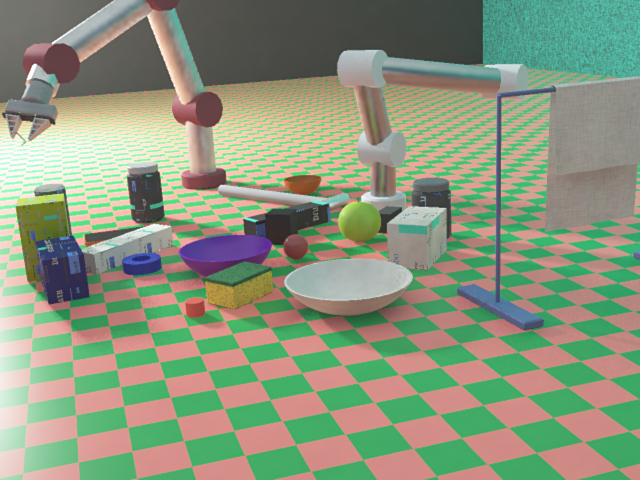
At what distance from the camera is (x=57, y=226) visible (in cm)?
133.4

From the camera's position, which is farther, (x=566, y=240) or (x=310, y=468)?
(x=566, y=240)

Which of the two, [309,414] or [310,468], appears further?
[309,414]

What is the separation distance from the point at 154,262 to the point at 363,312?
0.425 m

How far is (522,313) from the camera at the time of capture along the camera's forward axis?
3.475ft

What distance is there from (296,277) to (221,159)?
4.059 ft

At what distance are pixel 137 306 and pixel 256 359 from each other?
285mm

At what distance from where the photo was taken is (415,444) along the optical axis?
78.3 cm

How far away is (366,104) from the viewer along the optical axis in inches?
61.28

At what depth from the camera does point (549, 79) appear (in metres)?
4.069

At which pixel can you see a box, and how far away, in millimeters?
(417, 237), 1277 millimeters

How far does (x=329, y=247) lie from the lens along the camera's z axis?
1439 mm

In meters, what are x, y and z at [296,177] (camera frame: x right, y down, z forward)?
(-0.055, -0.146, 1.902)

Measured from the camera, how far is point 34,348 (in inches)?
41.96

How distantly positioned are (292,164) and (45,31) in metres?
2.793

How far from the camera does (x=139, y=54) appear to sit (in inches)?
181.77

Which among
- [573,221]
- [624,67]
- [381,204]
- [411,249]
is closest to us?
[573,221]

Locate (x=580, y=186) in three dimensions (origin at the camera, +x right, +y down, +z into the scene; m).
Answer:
(0.360, -0.074, 1.121)
